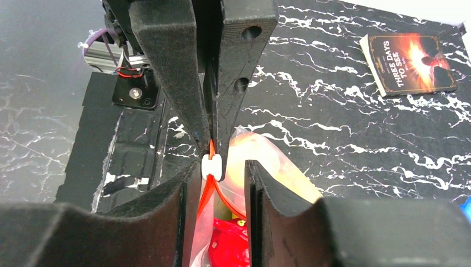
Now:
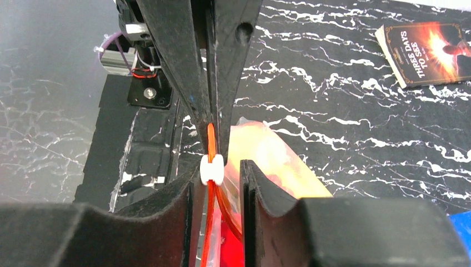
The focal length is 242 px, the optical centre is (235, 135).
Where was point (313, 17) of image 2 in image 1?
[301, 22]
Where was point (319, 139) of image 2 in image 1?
[301, 144]
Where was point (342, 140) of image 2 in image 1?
[323, 145]
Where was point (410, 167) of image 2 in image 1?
[385, 172]
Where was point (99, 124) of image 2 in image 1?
[82, 123]
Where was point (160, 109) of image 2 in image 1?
[146, 110]
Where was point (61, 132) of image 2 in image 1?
[42, 130]
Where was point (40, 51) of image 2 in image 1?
[20, 44]
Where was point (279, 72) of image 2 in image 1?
[265, 76]
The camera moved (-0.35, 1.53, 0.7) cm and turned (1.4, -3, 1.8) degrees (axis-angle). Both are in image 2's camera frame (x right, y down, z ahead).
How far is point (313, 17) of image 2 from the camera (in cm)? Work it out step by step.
Match in image 1: (301, 22)
Lens distortion: small
With the camera's turn undone = (301, 22) rotated by (-1.4, 3, -1.8) degrees = (310, 25)
Shift in y = 25 - 17 = 8 px, too small to triangulate
Depth by eye ≈ 52.1 cm
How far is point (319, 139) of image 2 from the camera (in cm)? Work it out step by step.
Match in image 1: (301, 144)
Lens distortion: small
With the camera's turn undone = (301, 144) rotated by (-1.4, 3, -1.8) degrees = (315, 148)
Shift in y = 148 - 139 = 9 px, too small to triangulate
Depth by eye ≈ 41.1 cm
